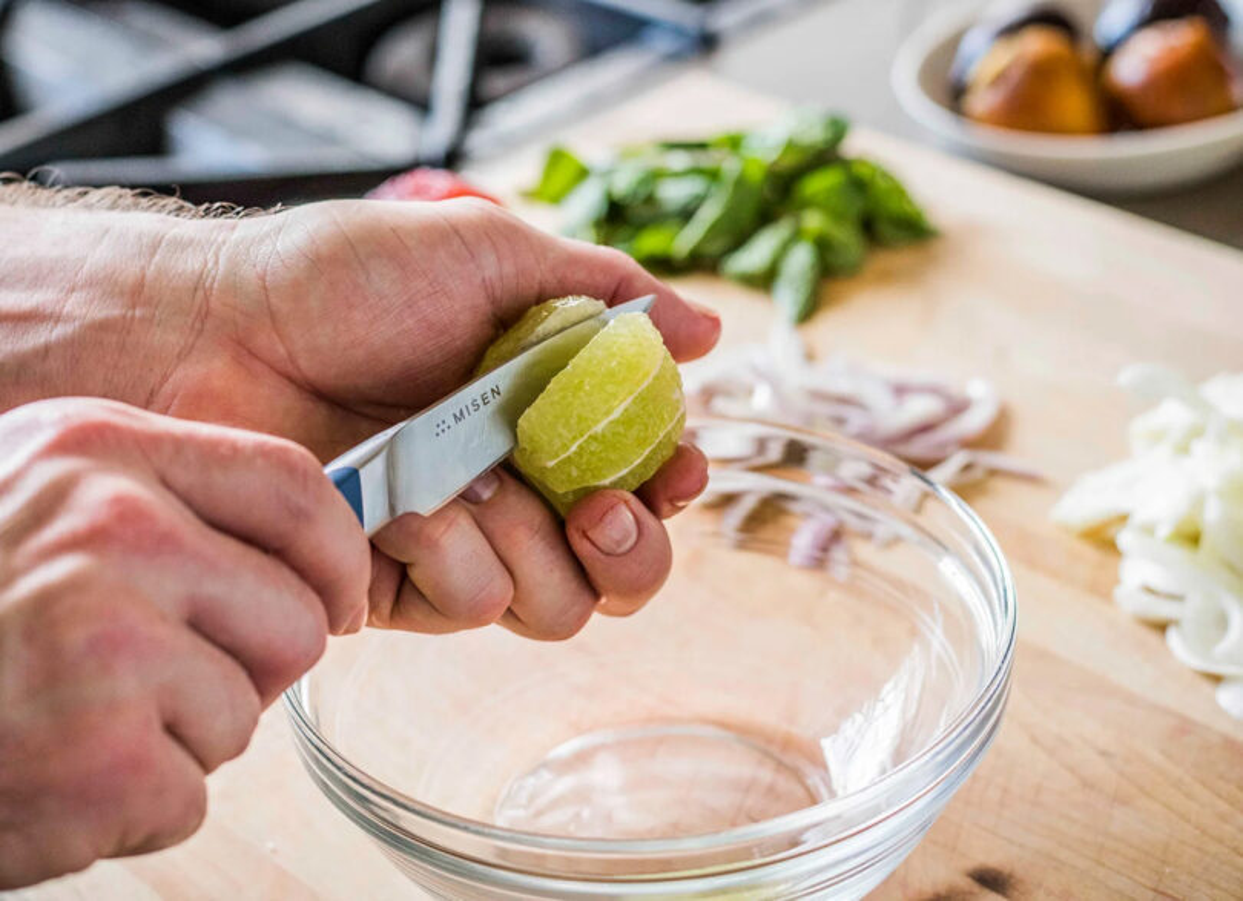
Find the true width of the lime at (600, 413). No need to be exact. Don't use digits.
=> five centimetres
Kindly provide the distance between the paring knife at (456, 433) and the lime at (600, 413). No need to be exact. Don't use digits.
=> four centimetres
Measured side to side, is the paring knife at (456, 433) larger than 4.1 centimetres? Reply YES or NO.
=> NO
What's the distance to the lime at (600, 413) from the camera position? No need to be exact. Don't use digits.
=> forty-nine centimetres
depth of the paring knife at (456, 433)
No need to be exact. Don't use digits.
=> forty-nine centimetres
